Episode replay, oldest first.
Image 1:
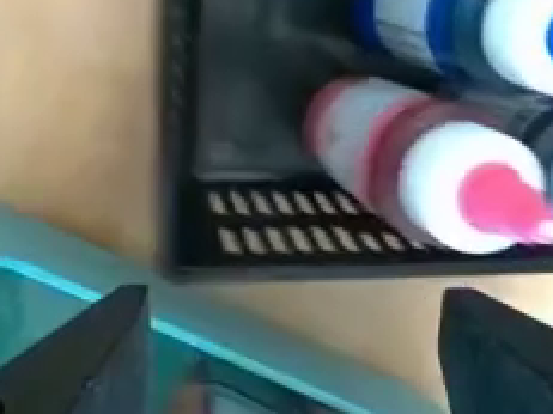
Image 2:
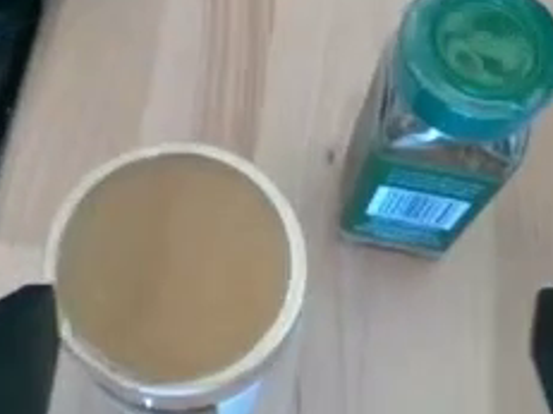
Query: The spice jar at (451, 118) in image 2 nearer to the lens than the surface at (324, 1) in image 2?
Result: yes
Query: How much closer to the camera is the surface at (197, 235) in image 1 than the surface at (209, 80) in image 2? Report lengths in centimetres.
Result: 9.6
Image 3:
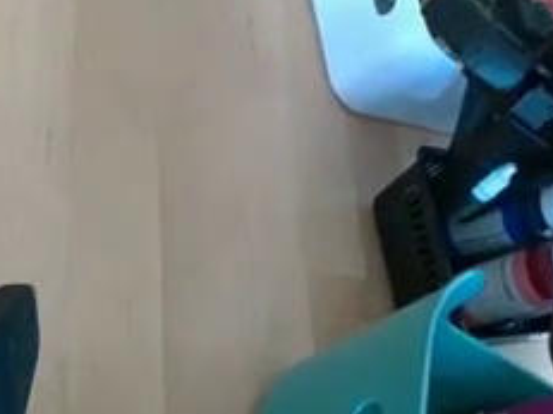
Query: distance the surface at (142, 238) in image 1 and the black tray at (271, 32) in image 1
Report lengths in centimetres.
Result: 8.0
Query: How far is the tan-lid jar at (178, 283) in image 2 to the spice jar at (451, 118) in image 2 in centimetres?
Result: 8.3
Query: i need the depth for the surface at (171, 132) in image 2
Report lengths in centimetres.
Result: 30.5
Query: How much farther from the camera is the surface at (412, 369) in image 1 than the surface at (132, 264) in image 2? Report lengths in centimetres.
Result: 12.5
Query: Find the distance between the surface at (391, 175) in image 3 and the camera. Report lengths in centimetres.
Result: 50.1
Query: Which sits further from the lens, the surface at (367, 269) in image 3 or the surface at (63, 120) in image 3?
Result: surface at (367, 269) in image 3
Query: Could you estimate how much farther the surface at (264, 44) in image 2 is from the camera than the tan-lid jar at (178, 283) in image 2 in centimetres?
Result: 15.4
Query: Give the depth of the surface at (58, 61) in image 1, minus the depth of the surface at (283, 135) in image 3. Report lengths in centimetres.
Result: -21.2
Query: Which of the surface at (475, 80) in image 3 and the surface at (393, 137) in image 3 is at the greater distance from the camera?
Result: surface at (393, 137) in image 3
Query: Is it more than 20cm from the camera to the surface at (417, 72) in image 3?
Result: yes
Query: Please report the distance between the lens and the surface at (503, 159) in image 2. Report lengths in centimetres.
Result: 21.6
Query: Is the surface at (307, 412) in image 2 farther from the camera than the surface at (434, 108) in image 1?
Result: yes
